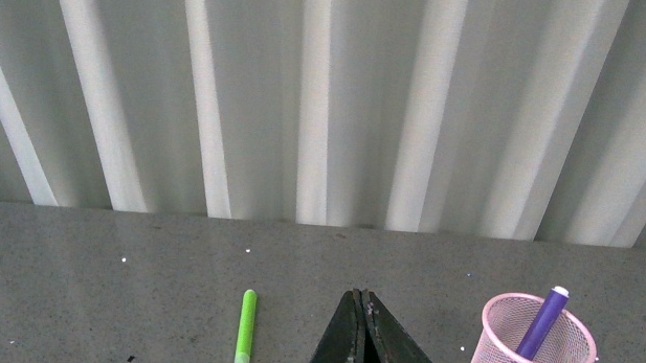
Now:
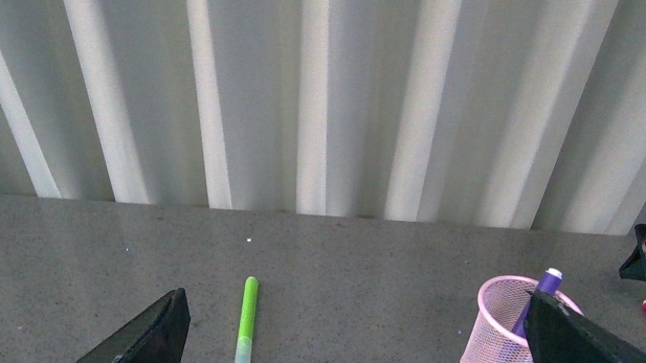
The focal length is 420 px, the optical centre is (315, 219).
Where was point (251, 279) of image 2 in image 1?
[250, 292]
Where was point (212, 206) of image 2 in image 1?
[210, 215]
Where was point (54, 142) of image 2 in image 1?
[51, 150]
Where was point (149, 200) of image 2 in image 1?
[146, 208]
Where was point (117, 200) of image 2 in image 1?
[115, 208]
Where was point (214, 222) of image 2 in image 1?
[212, 231]
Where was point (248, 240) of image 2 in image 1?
[247, 250]
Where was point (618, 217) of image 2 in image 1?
[623, 228]
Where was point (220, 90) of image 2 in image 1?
[219, 98]
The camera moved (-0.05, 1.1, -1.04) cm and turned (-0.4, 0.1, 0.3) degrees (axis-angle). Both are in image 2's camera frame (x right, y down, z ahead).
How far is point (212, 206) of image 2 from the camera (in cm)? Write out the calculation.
Match in image 1: (210, 215)
Lens distortion: small
Without the rotation = (210, 215) rotated by (0.4, -0.1, -0.3) degrees = (209, 213)
Shift in y = 213 - 206 = 7 px, too small to triangulate
Depth by eye ≈ 69.1 cm
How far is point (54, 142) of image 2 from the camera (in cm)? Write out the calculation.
Match in image 1: (51, 150)
Lens distortion: small
Without the rotation = (51, 150) rotated by (0.4, -0.1, -0.3) degrees = (49, 148)
Shift in y = 148 - 142 = 6 px, too small to triangulate
Depth by eye ≈ 64.2 cm
